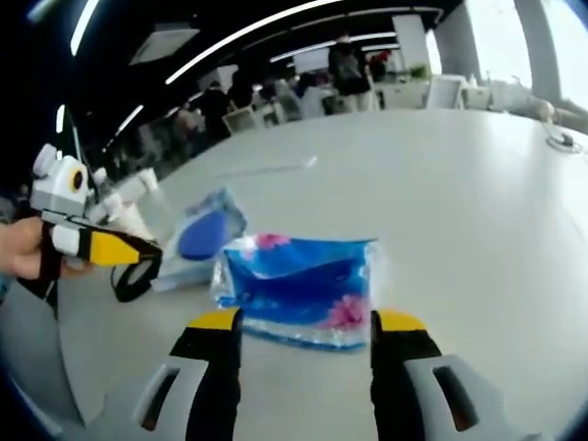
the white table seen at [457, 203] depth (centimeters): 20
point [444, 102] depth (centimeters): 108
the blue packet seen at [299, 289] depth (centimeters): 16
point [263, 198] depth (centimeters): 35
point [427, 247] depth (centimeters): 17
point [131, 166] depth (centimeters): 360
